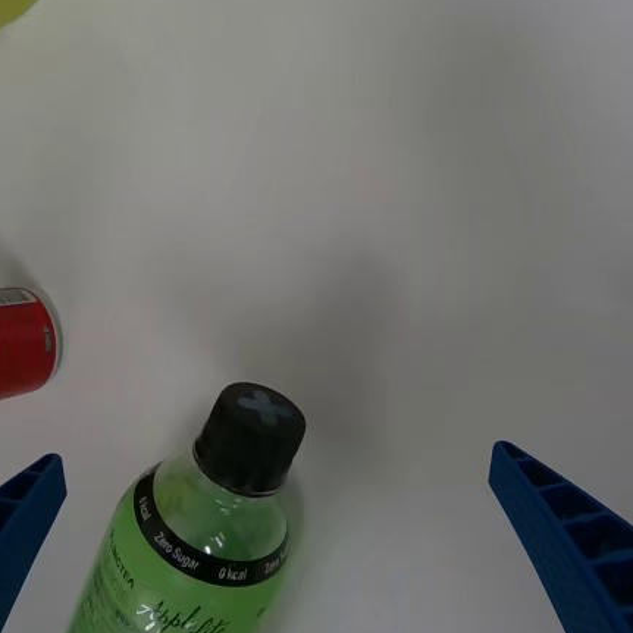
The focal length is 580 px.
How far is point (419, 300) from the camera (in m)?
0.187
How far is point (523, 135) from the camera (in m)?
0.167
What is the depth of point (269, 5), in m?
0.207
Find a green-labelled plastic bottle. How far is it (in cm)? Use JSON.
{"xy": [178, 591], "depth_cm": 17.0}
